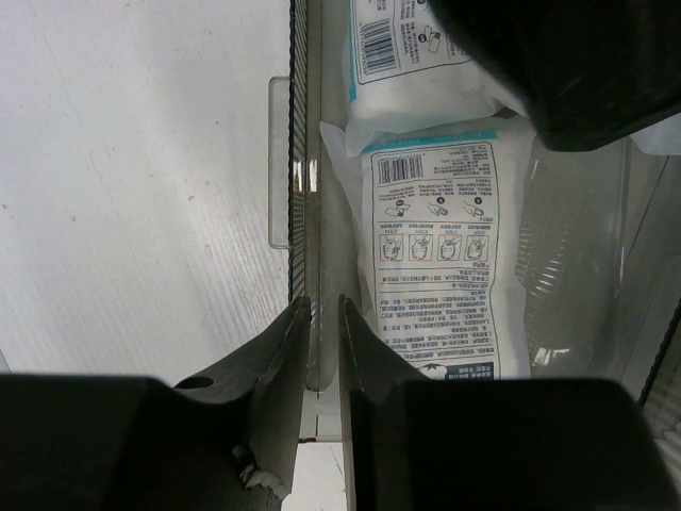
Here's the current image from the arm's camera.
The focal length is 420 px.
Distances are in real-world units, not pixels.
**What's the spatial distance between the spot at 18,139 and the spot at 644,32? Tell me briefly.**
They're about 0.267 metres apart.

**Find the depth of the spot at 18,139. Tell me briefly.**
0.217 metres, roughly.

**What distance separates the spot at 653,58 from the spot at 657,36? Tell me briefly.**
Estimated: 0.004 metres.

**the depth at the spot at 644,32? Tell me briefly.**
Close to 0.067 metres.

